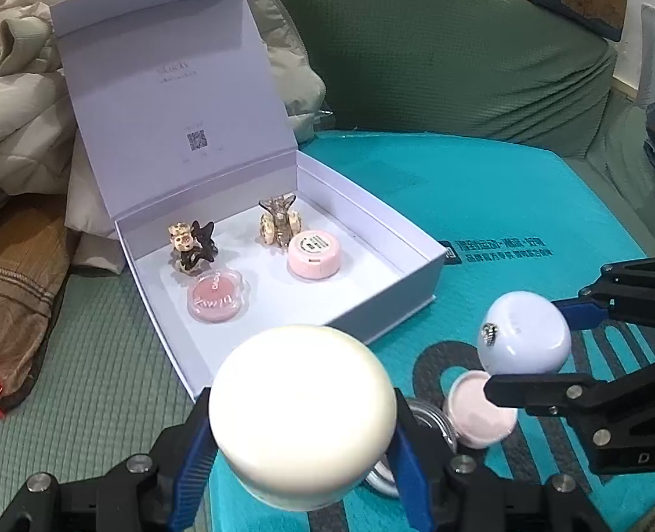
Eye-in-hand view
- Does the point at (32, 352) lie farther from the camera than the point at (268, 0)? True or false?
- false
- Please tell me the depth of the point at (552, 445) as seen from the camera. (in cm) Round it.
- approximately 22 centimeters
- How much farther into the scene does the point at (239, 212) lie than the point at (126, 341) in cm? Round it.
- approximately 12 centimeters
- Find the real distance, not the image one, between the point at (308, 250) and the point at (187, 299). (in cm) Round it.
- approximately 12 centimeters
